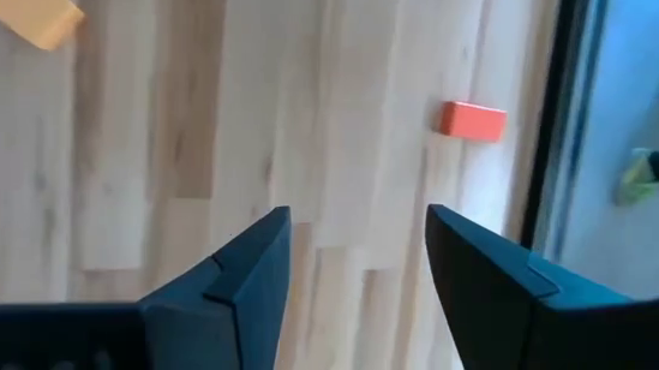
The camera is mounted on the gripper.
**A lid slides in horizontally and hides the pale orange cube at x=28, y=4 only after hiding the orange block at x=474, y=123. From which side of the image does it enter: left or right?**
Right

**If the orange block at x=474, y=123 tows the pale orange cube at x=28, y=4 behind it, which way is the pair heading in the image, left or right?**
Right

**With fake shallow focus locked on the nearest part of the scene, which of the pale orange cube at x=28, y=4 or the orange block at x=474, y=123 would look crisper?**
The pale orange cube

